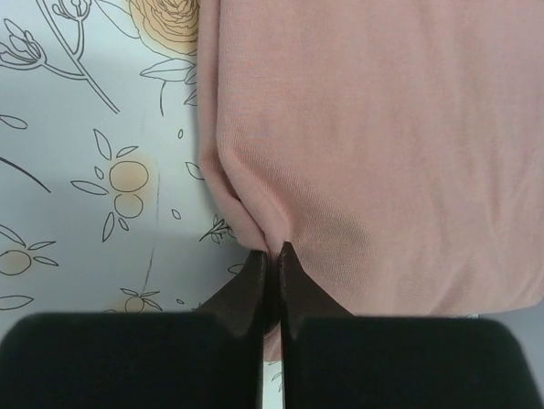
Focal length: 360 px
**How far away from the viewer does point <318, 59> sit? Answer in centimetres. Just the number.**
15.0

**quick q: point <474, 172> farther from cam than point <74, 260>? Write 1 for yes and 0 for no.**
1

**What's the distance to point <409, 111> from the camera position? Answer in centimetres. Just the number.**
17.9

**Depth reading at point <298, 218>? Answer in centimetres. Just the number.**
14.9

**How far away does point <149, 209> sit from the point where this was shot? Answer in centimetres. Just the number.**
12.9

